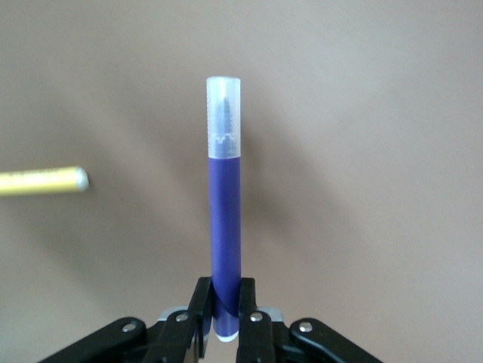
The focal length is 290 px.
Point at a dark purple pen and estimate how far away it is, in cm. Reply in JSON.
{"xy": [224, 204], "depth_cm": 14.0}
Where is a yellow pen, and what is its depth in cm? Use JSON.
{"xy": [41, 182], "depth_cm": 27.8}
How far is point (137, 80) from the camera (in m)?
0.251
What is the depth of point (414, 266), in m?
0.262
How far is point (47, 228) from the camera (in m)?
0.304
